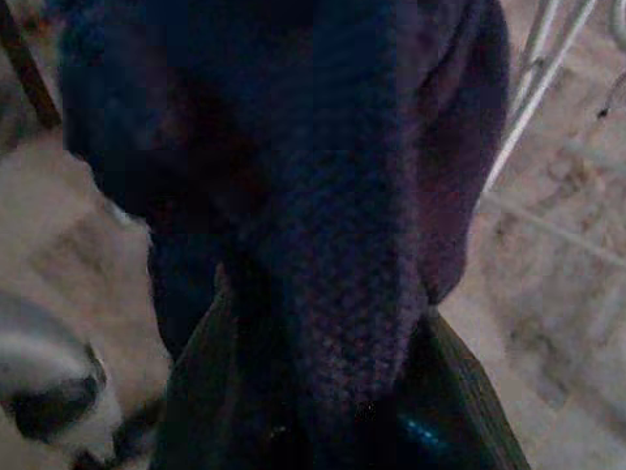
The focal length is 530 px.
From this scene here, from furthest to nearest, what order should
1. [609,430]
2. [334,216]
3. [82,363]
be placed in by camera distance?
[609,430], [82,363], [334,216]

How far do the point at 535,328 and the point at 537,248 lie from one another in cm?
16.2

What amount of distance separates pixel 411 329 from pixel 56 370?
19.90 inches

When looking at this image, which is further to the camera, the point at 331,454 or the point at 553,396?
the point at 553,396

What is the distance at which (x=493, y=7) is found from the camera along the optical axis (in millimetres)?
85

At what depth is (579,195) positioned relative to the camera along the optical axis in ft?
3.549

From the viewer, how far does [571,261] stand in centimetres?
99.9

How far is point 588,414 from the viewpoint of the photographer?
857 millimetres

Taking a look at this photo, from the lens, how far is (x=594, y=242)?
1.024m

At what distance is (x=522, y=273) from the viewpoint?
0.984 m

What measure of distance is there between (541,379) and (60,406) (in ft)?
2.389

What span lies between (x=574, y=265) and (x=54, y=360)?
0.889m

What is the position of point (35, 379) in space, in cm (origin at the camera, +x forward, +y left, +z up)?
(46.8, 25.6, -13.3)

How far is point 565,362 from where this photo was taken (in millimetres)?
901

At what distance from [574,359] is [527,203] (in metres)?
0.316

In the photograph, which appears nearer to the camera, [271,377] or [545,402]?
[271,377]

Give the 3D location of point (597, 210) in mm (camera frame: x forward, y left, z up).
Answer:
(1061, -555, 49)

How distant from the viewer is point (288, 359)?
0.198ft

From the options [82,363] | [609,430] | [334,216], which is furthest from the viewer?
[609,430]

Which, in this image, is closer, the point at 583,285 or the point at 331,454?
the point at 331,454

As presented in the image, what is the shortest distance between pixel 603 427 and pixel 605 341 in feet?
0.476

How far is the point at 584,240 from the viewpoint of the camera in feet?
3.333

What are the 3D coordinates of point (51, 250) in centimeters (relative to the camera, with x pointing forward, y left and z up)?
(101.5, 52.7, -3.1)
